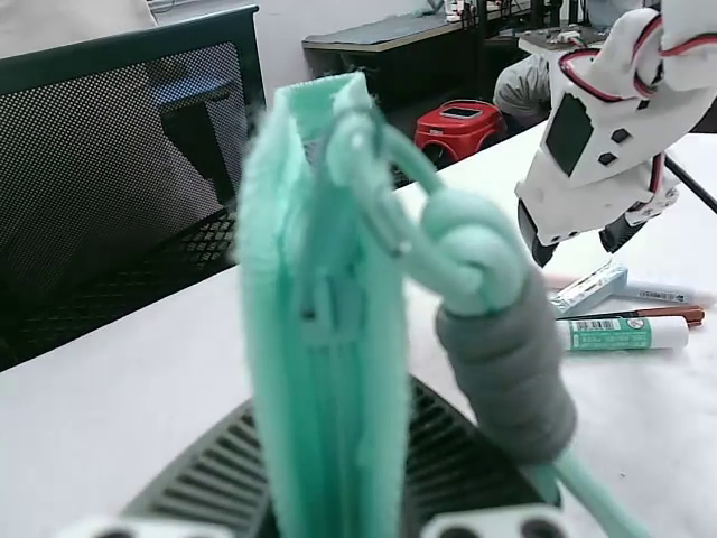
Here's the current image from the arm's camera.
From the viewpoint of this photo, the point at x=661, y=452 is 10.0 inches away.
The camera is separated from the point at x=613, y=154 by 9.1 inches.
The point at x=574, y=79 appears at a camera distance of 8.6 inches.
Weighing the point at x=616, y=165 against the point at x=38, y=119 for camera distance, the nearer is the point at x=616, y=165.
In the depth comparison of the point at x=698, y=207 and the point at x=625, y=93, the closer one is the point at x=625, y=93.
